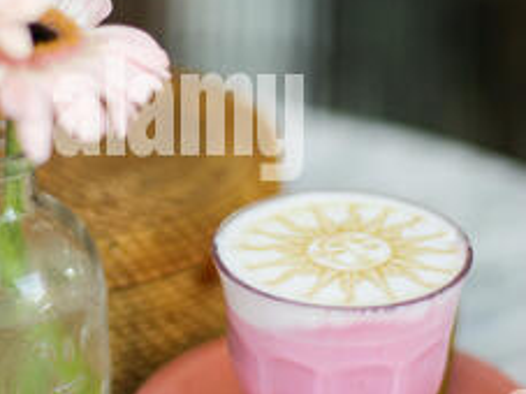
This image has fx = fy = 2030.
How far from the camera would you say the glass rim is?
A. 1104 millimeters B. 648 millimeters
B. 648 millimeters
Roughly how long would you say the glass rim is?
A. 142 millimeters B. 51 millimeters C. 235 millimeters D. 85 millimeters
D. 85 millimeters
